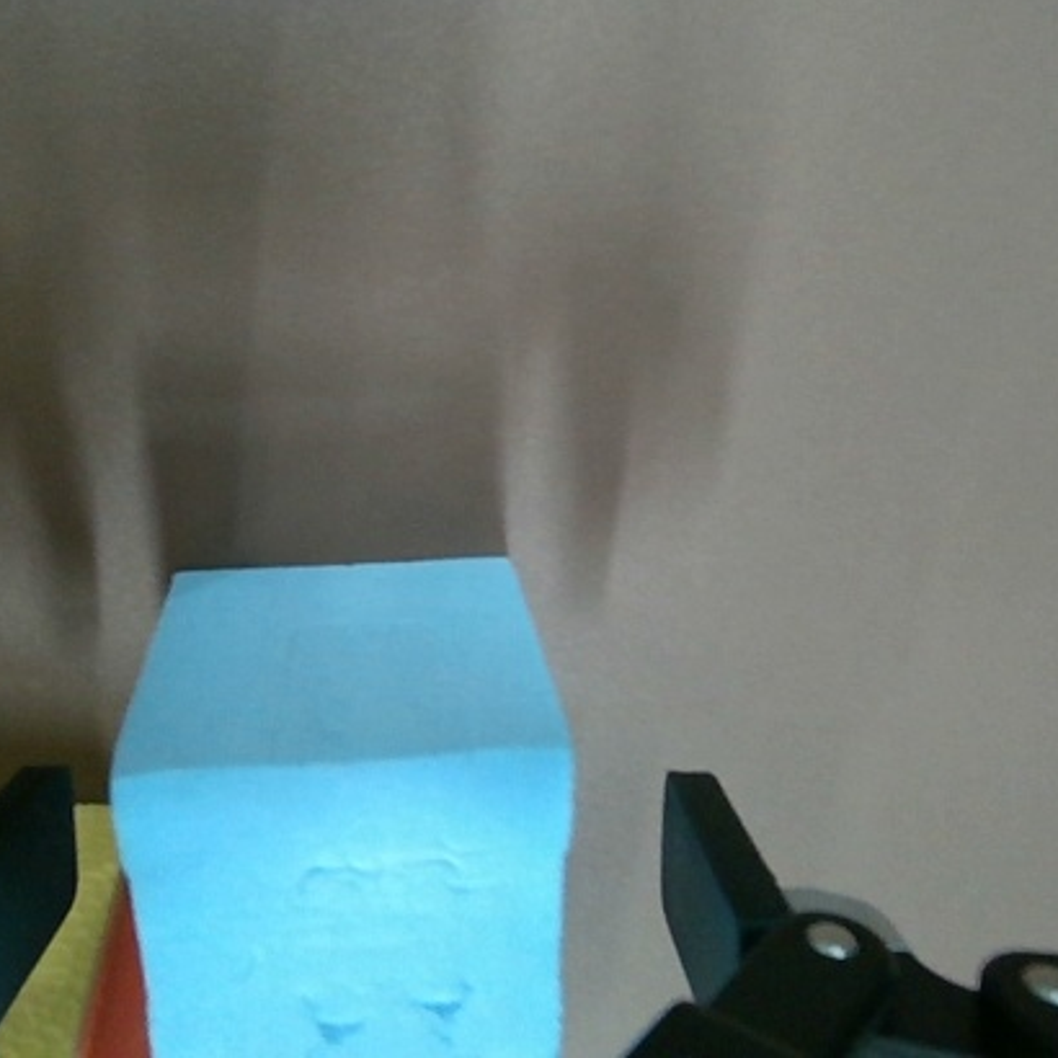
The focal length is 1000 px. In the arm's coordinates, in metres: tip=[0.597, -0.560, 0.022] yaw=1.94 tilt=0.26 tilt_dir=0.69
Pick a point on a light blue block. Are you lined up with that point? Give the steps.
Light blue block: pixel (341, 829)
Going straight down, the gripper lands at: (368, 827)
Offset right in the picture ≈ -0.003 m
Offset up in the picture ≈ 0.027 m
Picture right, in the arm's axes = (cos(yaw), sin(yaw)) = (cos(1.94), sin(1.94)) = (-0.361, 0.933)
Picture up, in the arm's axes = (-sin(yaw), cos(yaw)) = (-0.933, -0.361)
Move = offset right × picture right + offset up × picture up = -0.003 × (-0.361, 0.933) + 0.027 × (-0.933, -0.361) = (-0.024, -0.013) m
Goal = tip + move = (0.597, -0.560) + (-0.024, -0.013) = (0.573, -0.573) m
Distance to move = √((-0.024)² + (-0.013)²) = 0.027 m
Lined up (within 0.02 m)? 0.027 ≥ 0.02, so no
